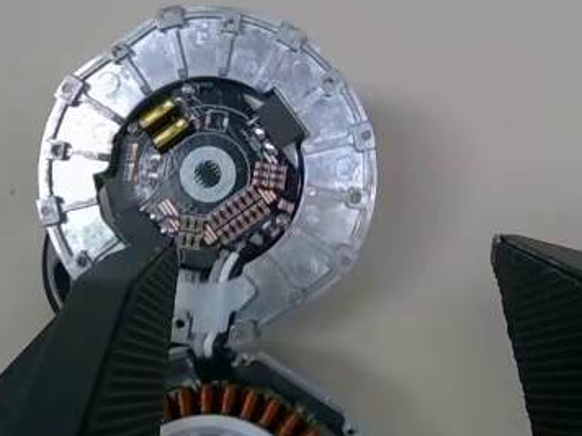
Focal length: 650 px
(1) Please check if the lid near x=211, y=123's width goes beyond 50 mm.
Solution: yes
